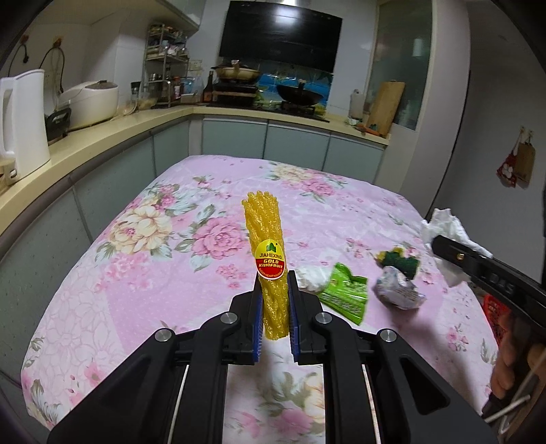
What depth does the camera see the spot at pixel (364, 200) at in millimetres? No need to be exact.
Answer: 453 millimeters
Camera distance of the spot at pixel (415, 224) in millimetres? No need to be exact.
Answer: 420 millimeters
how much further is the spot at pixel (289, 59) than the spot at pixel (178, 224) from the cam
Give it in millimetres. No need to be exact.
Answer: 870 millimeters
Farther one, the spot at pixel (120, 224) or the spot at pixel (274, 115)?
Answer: the spot at pixel (274, 115)
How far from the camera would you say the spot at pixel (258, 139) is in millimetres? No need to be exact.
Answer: 1099 millimeters
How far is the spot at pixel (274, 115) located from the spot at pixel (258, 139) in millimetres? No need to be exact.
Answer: 162 millimeters
